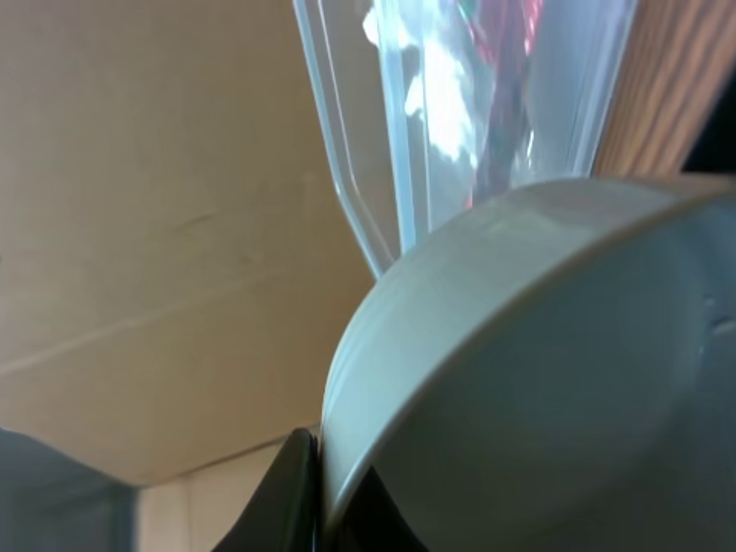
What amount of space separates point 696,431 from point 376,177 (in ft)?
1.10

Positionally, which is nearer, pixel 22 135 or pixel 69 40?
pixel 69 40

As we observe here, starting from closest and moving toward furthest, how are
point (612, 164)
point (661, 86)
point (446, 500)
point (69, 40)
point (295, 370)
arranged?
point (446, 500), point (661, 86), point (612, 164), point (69, 40), point (295, 370)

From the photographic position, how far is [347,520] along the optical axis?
62mm

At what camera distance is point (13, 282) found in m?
0.63

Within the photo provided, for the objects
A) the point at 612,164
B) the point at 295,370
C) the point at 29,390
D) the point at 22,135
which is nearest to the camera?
the point at 612,164

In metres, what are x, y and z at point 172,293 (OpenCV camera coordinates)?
(-0.306, 0.028, 0.752)

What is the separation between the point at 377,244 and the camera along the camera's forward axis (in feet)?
1.28

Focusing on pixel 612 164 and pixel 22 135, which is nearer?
pixel 612 164

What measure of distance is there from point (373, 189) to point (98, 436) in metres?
0.89

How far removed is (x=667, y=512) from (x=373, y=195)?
1.056 ft

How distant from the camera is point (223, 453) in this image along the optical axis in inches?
48.20

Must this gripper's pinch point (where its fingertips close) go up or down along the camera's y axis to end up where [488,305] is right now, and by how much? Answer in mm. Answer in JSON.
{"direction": "up", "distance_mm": 31}

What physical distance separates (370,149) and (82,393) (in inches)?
29.58

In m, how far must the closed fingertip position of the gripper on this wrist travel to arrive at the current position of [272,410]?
1.10

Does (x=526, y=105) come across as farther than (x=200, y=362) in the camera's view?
No

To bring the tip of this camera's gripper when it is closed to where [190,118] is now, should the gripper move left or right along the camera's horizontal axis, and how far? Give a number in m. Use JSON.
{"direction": "left", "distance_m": 0.194}

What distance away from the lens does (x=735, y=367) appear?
12.6cm

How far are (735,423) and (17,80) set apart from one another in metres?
0.59

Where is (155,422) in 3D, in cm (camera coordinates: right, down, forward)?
(-45.0, 31.1, 101.5)

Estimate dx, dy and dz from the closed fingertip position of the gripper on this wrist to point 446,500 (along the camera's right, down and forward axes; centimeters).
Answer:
(3.0, 2.5, 4.0)

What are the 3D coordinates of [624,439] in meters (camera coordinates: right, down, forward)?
(0.068, 0.044, 0.139)

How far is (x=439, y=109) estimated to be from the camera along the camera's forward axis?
14.14 inches

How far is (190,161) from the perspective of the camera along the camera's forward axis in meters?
0.59

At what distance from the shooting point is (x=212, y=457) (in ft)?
4.03

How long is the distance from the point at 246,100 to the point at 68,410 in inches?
27.72

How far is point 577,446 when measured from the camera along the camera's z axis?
13.9 cm
